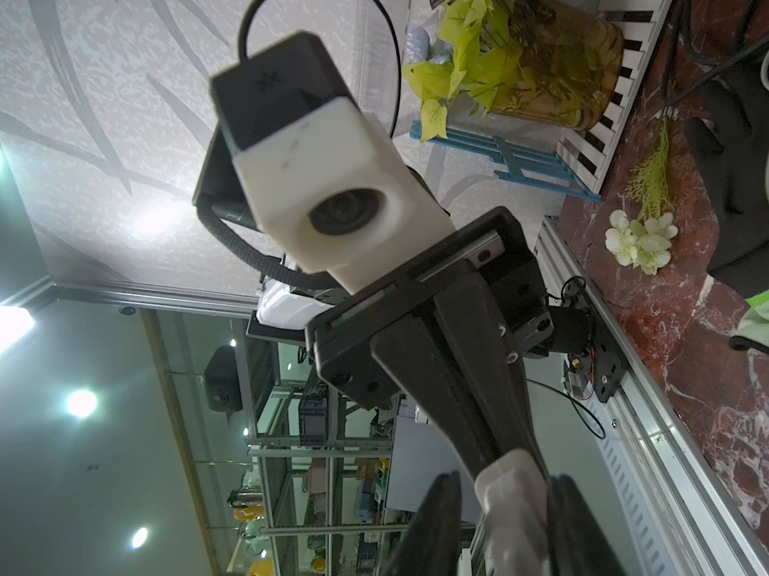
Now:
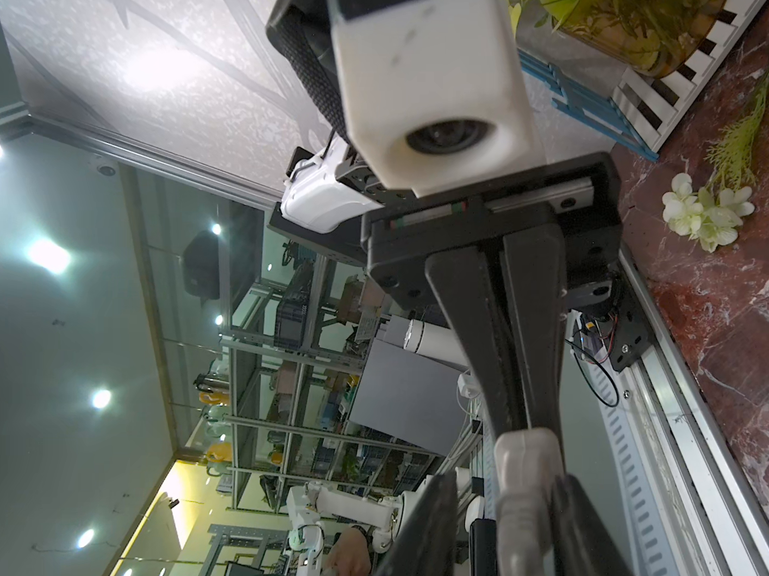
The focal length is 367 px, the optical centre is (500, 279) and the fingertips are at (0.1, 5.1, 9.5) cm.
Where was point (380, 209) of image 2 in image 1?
[326, 311]
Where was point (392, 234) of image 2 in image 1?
[334, 332]
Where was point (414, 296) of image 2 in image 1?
[374, 390]
